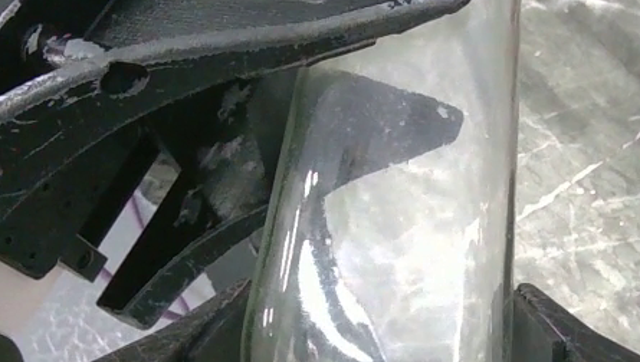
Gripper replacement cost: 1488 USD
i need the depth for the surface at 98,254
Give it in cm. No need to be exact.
20 centimetres
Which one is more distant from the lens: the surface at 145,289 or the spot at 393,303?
The surface at 145,289
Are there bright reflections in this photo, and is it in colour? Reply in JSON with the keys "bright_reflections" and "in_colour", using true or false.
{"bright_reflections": true, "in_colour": true}
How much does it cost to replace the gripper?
Replacing the gripper costs 1488 USD.
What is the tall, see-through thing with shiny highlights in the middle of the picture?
It is a clear container that looks like glass, such as a bottle or jar.
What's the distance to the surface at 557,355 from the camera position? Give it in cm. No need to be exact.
9 centimetres
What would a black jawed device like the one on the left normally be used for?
It is normally used for gripping and holding objects.
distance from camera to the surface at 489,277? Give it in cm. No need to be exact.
13 centimetres
